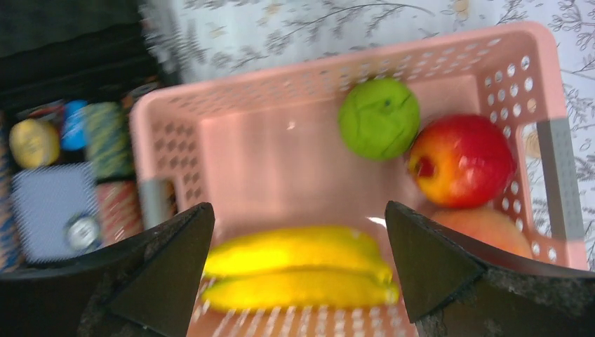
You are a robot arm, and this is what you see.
The pink basket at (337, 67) sideways from the fingers: how far? Answer: Right: 2.7cm
Estimate the straight-line distance from the gripper tips to the orange fruit at (491, 232). Answer: Approx. 15.2cm
Is the green fruit at (379, 118) to your left, gripper-wise? Answer yes or no. Answer: No
Operator check: the red apple left or right of TCP? Answer: Right
Tell the distance of the fingers tips to the bananas. Answer: Approx. 13.5cm
